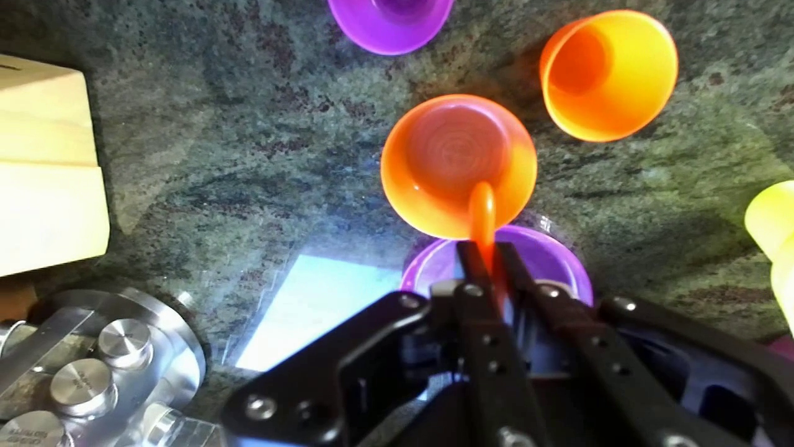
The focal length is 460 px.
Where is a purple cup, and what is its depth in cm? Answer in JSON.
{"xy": [389, 27], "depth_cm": 33.5}
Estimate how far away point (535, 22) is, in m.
0.34
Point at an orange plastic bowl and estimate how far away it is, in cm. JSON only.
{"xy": [459, 141], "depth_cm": 38.5}
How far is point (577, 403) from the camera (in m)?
0.09
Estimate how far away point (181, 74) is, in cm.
38.8
